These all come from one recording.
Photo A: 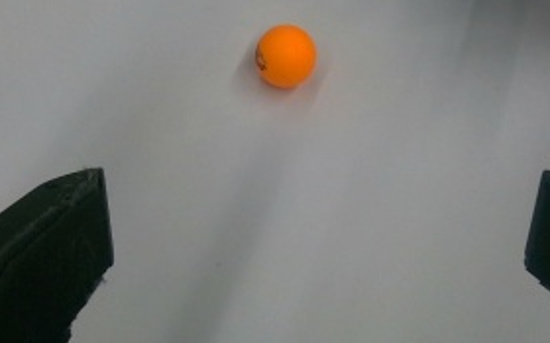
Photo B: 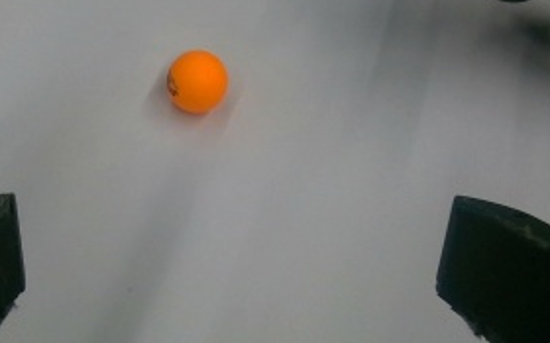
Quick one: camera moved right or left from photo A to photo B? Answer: Right.
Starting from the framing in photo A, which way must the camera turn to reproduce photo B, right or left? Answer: Right.
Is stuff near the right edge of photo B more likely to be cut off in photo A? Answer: Yes.
